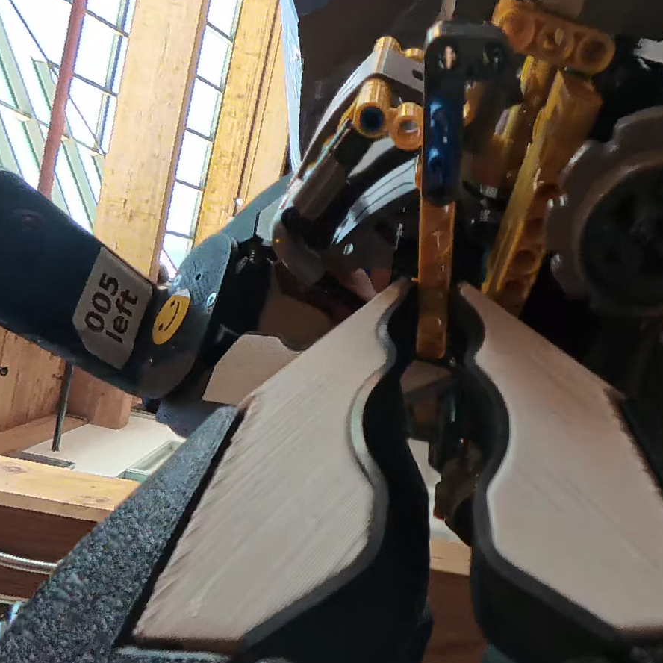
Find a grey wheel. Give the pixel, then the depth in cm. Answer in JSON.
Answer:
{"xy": [656, 223], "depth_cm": 9.7}

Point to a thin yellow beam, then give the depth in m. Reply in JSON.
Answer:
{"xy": [435, 254], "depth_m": 0.125}

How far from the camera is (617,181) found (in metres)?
0.094

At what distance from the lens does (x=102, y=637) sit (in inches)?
2.64

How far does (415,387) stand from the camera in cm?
14.8

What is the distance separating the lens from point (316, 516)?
0.077 m

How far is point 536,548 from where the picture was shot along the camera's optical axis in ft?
0.225

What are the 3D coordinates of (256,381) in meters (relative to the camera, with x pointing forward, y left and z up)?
(0.196, 0.021, -0.016)

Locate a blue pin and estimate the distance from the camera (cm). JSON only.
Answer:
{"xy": [440, 137], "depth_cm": 11.4}

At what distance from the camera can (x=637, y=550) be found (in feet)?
0.218

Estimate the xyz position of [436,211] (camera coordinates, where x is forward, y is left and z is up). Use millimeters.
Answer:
(120, -22, 24)

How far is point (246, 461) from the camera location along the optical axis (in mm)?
88

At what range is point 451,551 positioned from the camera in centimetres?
109.5
